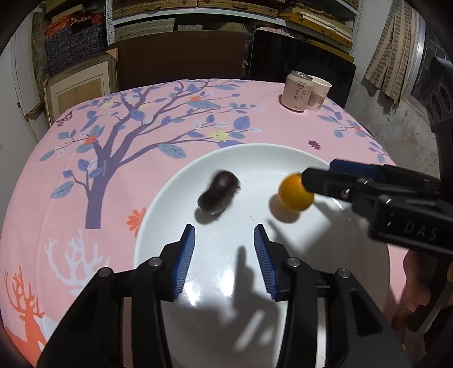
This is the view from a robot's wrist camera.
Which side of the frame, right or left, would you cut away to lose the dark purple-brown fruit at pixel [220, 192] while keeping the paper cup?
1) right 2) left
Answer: 2
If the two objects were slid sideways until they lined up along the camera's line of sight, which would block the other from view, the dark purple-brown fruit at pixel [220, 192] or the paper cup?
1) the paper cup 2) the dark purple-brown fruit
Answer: 2
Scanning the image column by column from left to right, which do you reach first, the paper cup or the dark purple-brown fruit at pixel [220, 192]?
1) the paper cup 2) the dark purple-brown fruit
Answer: 2
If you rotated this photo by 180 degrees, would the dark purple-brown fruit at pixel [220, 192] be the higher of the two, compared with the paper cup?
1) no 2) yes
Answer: 2
